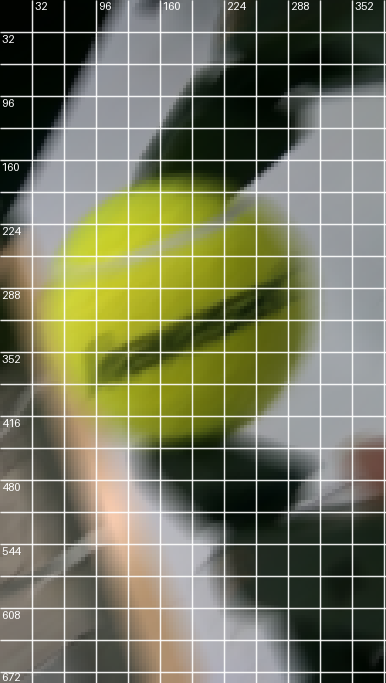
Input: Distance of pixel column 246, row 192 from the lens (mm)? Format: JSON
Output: {"value_mm": 297}
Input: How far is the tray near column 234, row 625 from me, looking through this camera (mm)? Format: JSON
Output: {"value_mm": 272}
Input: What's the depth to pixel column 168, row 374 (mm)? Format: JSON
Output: {"value_mm": 79}
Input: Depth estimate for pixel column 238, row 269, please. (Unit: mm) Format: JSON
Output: {"value_mm": 80}
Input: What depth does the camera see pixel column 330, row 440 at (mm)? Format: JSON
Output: {"value_mm": 236}
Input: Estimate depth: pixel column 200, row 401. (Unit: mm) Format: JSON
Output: {"value_mm": 83}
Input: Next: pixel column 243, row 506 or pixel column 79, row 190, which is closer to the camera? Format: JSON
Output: {"value": "pixel column 243, row 506"}
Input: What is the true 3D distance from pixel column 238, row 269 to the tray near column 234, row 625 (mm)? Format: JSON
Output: {"value_mm": 308}
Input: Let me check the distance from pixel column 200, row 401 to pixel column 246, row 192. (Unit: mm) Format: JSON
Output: {"value_mm": 260}
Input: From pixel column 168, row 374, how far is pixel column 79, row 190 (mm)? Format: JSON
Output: {"value_mm": 467}
